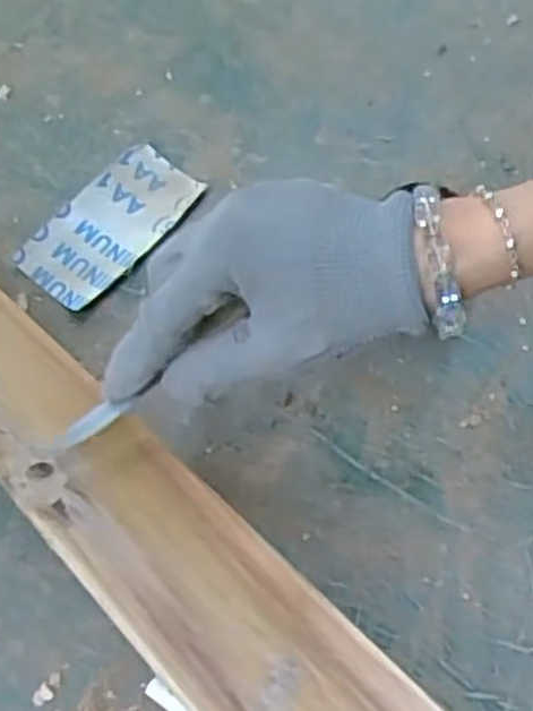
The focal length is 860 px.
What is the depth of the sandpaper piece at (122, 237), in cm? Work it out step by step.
Edges: (41, 288), (174, 166)
Actual size ≈ 10.0 cm
Apparent size = √((174 - 41)² + (288 - 166)²) = 180 px
Depth = focal length × actual size / apparent size = 860 × 10.0 / 180 = 47.8 cm
